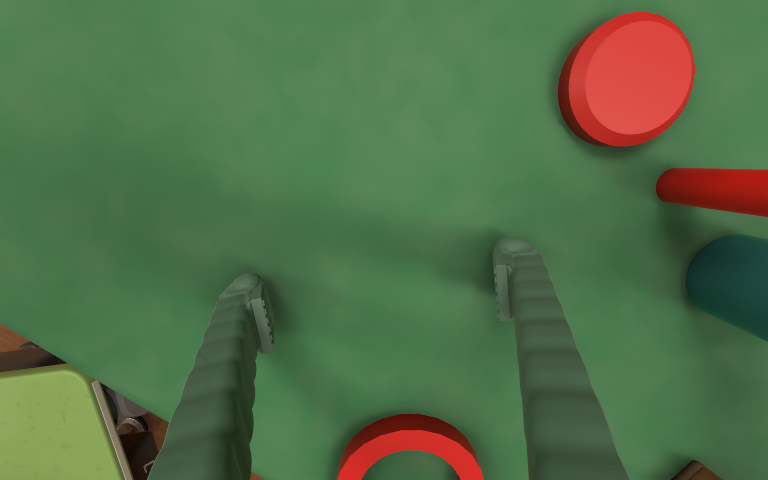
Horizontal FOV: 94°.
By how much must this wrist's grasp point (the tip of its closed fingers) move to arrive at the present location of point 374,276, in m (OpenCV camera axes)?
(-0.005, -0.005, 0.004)

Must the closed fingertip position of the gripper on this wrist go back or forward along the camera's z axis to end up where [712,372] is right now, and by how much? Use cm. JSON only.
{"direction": "forward", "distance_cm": 2.2}

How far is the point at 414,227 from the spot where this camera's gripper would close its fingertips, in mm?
42

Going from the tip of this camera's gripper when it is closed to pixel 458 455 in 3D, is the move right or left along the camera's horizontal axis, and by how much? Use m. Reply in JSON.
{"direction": "right", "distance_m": 0.053}

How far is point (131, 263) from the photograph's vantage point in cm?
23.2

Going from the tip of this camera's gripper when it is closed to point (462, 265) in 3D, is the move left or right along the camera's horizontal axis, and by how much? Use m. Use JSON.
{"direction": "right", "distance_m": 0.053}

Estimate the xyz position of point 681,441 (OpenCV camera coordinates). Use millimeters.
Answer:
(220, 149, 266)

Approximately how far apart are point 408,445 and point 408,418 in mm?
17

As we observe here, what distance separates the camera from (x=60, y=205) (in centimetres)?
22.4

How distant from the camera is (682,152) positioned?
0.22 meters

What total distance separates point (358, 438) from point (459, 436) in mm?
72

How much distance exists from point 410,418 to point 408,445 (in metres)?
0.02

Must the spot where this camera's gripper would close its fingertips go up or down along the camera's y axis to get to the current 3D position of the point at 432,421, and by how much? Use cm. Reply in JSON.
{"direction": "down", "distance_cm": 10.0}

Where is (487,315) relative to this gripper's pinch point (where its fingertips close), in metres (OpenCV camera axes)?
(0.071, 0.022, 0.011)

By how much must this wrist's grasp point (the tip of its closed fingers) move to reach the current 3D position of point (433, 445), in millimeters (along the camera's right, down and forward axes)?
(35, 112, 14)

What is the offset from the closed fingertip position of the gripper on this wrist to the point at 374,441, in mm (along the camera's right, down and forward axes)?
(-5, 108, 12)

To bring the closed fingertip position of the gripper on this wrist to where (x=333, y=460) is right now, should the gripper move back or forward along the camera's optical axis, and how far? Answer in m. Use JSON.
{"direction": "forward", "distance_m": 0.034}

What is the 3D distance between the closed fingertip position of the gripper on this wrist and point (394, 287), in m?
0.01

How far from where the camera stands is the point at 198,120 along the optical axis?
214 millimetres

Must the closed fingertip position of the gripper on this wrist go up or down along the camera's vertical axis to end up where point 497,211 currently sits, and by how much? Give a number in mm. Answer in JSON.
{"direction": "up", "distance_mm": 47}
